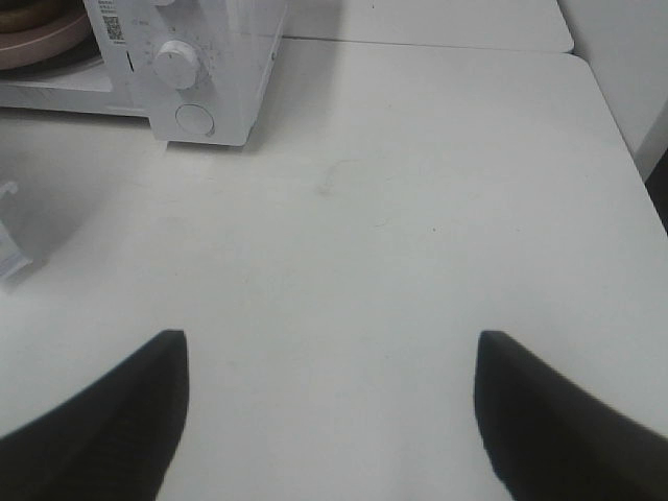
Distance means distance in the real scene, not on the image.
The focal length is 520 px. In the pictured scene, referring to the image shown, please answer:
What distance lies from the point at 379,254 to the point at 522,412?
355 mm

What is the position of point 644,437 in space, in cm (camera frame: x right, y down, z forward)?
(4.6, 3.0, 7.7)

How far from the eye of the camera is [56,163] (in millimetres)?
526

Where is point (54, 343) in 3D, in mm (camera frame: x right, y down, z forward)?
(-207, 84, 391)

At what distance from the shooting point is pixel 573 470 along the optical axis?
80 mm

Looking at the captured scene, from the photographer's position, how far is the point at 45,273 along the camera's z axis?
434mm

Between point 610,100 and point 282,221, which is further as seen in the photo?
point 610,100

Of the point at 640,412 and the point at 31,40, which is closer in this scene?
the point at 640,412

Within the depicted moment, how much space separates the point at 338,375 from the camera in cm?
37.7

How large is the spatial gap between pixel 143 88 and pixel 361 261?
255 mm

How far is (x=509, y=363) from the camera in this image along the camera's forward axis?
10.2 cm

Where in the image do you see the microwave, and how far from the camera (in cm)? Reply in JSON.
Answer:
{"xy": [214, 63], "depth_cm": 45.5}

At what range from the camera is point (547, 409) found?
0.291 feet

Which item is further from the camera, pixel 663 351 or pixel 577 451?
pixel 663 351

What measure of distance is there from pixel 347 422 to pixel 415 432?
46 millimetres

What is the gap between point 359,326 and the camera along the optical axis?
1.326 ft

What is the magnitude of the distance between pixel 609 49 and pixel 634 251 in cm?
28.6

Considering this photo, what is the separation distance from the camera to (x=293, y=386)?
1.216 feet
